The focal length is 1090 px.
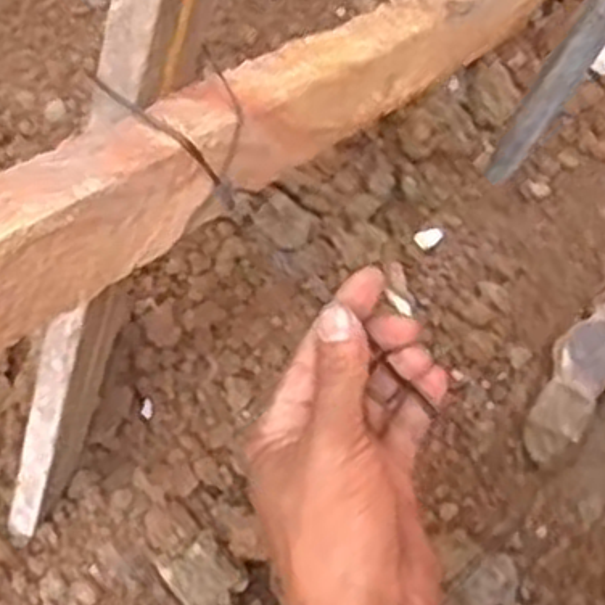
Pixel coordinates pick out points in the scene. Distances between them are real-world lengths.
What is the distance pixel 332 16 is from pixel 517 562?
1.305 ft

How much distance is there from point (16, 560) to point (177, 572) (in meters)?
0.099

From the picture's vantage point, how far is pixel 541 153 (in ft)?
2.460

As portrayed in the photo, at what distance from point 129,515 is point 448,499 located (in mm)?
191

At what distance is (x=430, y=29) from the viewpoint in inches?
24.07

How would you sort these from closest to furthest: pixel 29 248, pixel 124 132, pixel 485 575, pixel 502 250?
pixel 29 248
pixel 124 132
pixel 485 575
pixel 502 250

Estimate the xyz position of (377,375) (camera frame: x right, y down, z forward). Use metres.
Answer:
(0.033, 0.032, 0.492)

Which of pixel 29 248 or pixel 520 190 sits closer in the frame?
pixel 29 248

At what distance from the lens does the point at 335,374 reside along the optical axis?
0.453 meters

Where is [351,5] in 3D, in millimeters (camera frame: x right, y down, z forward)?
(35, -217, 797)

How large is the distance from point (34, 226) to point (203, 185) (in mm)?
108

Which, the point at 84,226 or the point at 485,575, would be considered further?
the point at 485,575

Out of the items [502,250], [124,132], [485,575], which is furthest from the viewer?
[502,250]

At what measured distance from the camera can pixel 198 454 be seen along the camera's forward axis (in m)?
0.666

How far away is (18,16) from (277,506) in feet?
1.600

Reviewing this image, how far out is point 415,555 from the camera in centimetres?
44.3

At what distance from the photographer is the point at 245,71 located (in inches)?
18.87

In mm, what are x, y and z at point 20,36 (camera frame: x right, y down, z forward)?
(-205, -193, 774)

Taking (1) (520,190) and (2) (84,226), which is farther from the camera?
(1) (520,190)

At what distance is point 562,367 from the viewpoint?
67.2 centimetres

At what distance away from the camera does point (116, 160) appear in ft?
1.268

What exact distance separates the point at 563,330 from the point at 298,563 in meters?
0.334

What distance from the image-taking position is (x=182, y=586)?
2.075 ft
